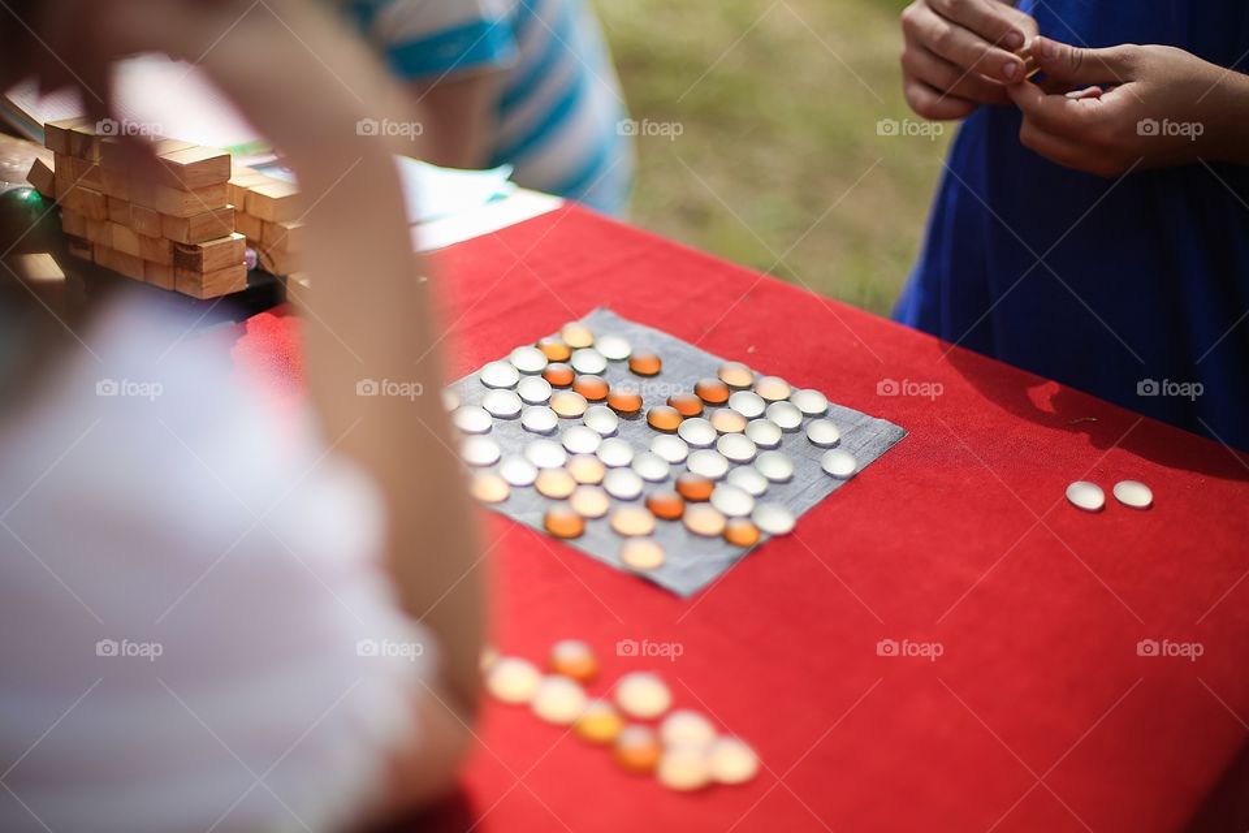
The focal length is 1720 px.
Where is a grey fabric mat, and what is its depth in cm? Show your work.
Position in the image: (655, 391)
Endpoints: (463, 402), (897, 441)
Span in the image = sqrt((897 - 463)**2 + (441 - 402)**2) = 436 px
Physical span ~ 34.0 cm
Distance from the camera = focal length * physical span / span in the image = 1720 * 34.0 / 436 = 134.1 cm
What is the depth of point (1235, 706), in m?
1.172
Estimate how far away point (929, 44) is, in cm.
160.3
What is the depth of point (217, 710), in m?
1.062
